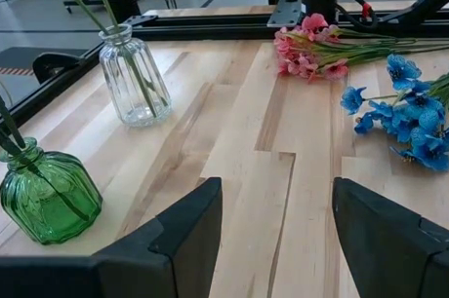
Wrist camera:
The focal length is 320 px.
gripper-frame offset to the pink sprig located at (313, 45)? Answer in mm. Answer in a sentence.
74 mm to the right, 25 mm up and 340 mm forward to get there.
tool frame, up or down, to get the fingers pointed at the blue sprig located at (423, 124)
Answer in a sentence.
For pointing at the blue sprig located at (423, 124), the required vertical shift in the end effector's frame is down.
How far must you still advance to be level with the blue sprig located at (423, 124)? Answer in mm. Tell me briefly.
Roughly 160 mm ahead of the tips.
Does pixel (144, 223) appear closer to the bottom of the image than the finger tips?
Yes.
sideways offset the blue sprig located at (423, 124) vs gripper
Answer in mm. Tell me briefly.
Roughly 137 mm to the right.
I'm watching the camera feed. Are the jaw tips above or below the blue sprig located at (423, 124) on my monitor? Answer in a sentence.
In the photo, the jaw tips are below the blue sprig located at (423, 124).
